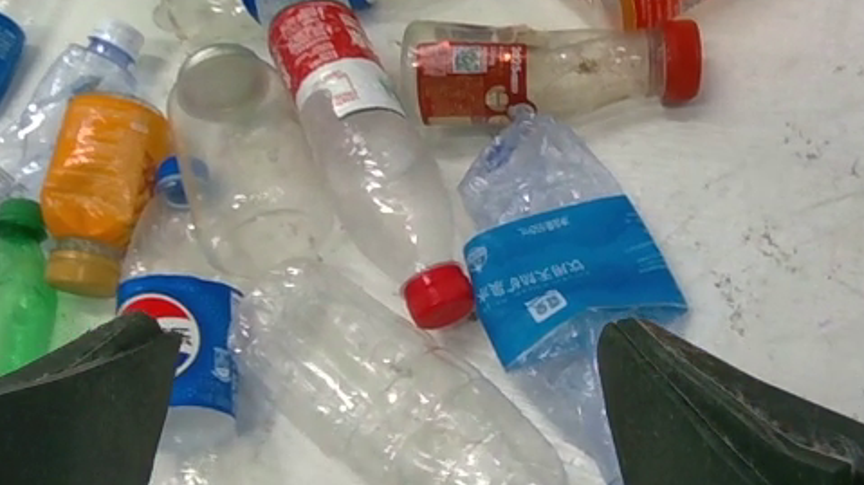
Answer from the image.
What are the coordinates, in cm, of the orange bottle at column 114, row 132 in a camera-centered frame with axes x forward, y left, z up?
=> 45.8, 16.6, 5.8
